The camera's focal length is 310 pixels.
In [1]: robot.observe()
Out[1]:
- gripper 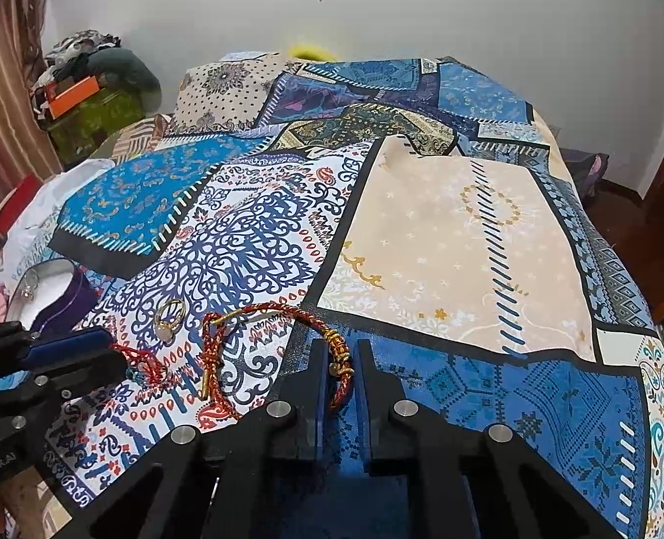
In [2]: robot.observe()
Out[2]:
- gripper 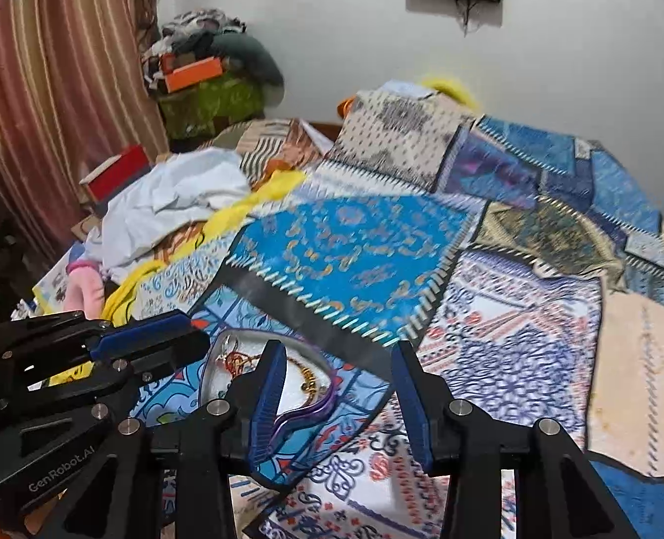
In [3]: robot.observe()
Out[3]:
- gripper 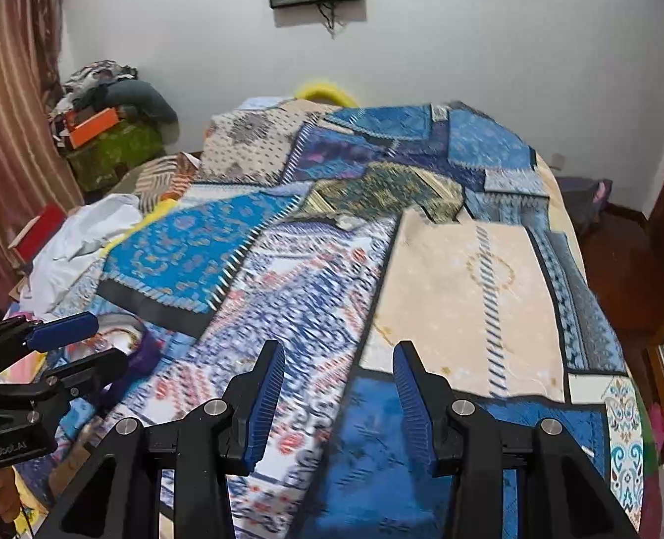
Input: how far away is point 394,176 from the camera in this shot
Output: Roughly 467 millimetres from the viewpoint.
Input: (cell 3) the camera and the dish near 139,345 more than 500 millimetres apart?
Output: No.
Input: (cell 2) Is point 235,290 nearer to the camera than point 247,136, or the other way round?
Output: It's point 235,290.
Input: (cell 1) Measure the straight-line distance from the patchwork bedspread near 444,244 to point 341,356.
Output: Somewhere around 110 millimetres.
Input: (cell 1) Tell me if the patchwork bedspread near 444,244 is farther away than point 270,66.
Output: No.
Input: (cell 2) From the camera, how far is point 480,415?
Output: About 70 millimetres from the camera.
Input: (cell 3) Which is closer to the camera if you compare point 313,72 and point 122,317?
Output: It's point 122,317.
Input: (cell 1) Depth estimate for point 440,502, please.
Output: Looks like 45 millimetres.
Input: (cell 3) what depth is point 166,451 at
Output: The camera is 61 millimetres from point 166,451.
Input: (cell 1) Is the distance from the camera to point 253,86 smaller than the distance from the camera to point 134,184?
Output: No.
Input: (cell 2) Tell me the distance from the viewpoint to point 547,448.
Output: About 53 millimetres.
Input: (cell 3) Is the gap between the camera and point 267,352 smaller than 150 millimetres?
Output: Yes.
